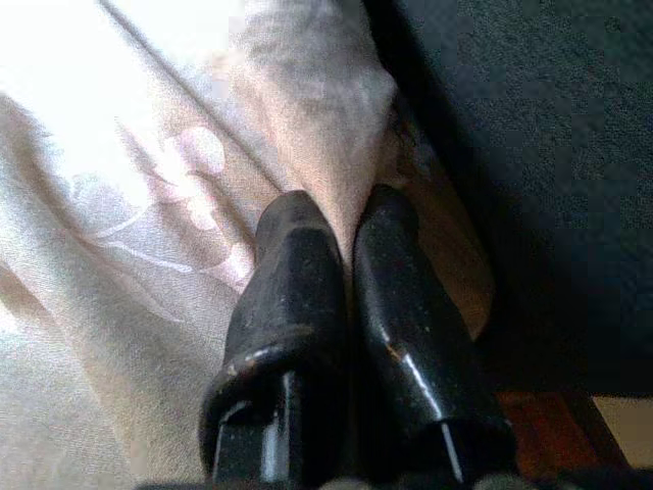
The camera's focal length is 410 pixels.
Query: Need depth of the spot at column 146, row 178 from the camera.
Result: 4 inches
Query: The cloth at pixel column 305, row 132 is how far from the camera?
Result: 3 inches
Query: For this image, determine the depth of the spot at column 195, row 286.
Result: 4 inches
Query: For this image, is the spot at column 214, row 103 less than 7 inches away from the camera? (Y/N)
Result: Y
